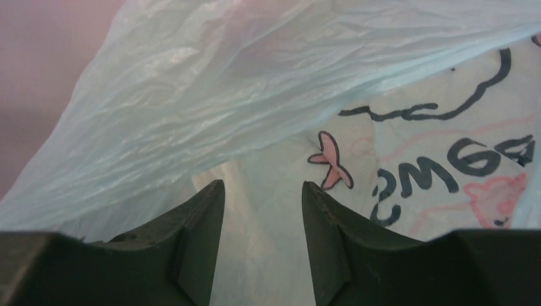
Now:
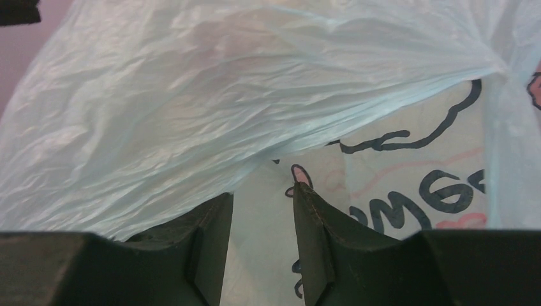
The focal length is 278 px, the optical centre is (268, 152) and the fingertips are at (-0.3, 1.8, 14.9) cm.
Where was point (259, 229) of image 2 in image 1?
[280, 193]
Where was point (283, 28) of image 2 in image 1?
out of view
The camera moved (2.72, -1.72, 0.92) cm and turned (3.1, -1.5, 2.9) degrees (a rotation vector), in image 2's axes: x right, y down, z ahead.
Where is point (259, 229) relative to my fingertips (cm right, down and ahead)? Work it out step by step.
Same point in image 1: (280, 193)
Lens distortion: small
With the camera's turn undone = (280, 193) rotated by (-3.1, 1.5, -2.9) degrees = (290, 208)
Disparity in x = 290 - 259 = 31 px
Pixels from centre = 290 - 268 = 22 px
Depth = (focal length · move right - pixels from centre · move ahead) / disparity = (278 · 2.72 - 22 · 0.92) / 31 = (756.16 - 20.24) / 31 = 735.92 / 31 = 23.7 cm
Right of the camera = (x - centre x) · depth / focal length = (259 - 268) · 23.7 / 278 = -0.8 cm
Down from the camera = (y - centre y) · depth / focal length = (229 - 152) · 23.7 / 278 = 6.6 cm
Offset = (right, down, depth) - fingertips = (-0.8, 6.6, 23.7) - (-0.3, 1.8, 14.9) = (-0.5, 4.8, 8.8) cm
Between the fingers? no
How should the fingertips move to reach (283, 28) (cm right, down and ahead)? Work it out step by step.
Same point in image 1: out of view, so can't triangulate
Depth by eye ≈ 18.9 cm
Right of the camera = (x - centre x) · depth / focal length = (283 - 268) · 18.9 / 278 = 1.0 cm
Down from the camera = (y - centre y) · depth / focal length = (28 - 152) · 18.9 / 278 = -8.4 cm
Offset = (right, down, depth) - fingertips = (1.0, -8.4, 18.9) - (-0.3, 1.8, 14.9) = (1.3, -10.2, 4.0) cm
Between the fingers? no
